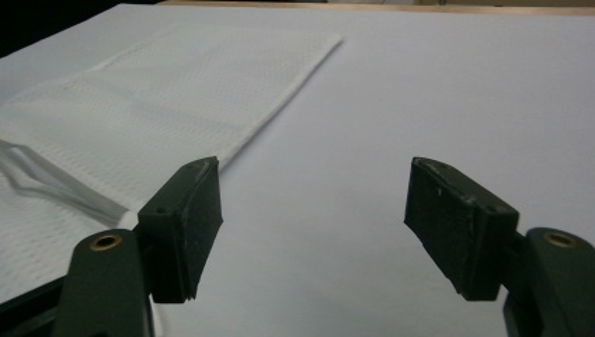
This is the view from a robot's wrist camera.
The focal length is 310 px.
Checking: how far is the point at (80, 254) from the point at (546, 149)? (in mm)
246 mm
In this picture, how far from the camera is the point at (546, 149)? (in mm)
195 mm
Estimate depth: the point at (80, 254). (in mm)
62 mm
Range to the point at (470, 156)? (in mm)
200 mm
